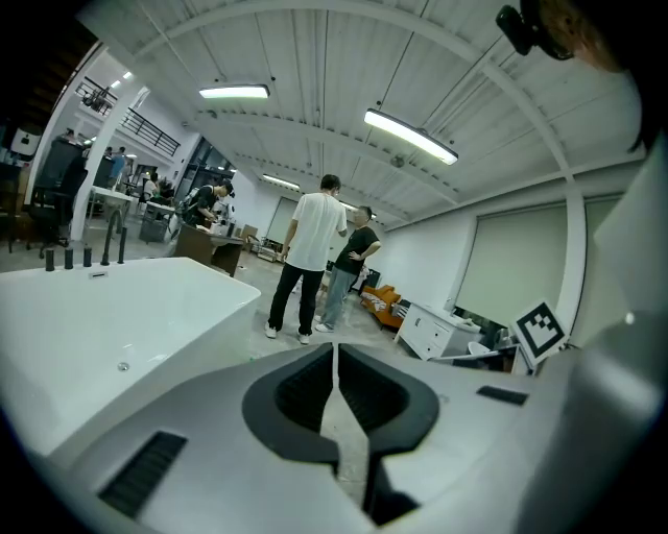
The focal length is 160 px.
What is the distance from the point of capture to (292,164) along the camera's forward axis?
375.9cm

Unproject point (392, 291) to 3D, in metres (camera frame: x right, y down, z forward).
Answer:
(1.609, 0.656, 4.098)

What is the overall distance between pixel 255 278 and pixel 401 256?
3920 mm

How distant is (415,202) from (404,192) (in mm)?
476

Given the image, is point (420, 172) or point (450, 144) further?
point (420, 172)

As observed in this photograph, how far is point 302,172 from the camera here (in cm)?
409.8

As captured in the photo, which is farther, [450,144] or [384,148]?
[384,148]

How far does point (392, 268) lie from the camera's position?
468.0 cm

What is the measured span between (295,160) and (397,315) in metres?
4.288

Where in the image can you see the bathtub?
(94, 314)

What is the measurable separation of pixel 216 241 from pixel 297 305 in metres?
1.633

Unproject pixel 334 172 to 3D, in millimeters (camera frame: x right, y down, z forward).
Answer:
(26, -2369, 3596)

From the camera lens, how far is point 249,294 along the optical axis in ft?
3.109

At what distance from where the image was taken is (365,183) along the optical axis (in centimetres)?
356.9

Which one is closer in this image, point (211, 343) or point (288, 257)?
point (211, 343)

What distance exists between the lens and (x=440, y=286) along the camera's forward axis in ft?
8.425

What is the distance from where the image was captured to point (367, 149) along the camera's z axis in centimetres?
220.8

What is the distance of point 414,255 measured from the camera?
376.9 centimetres
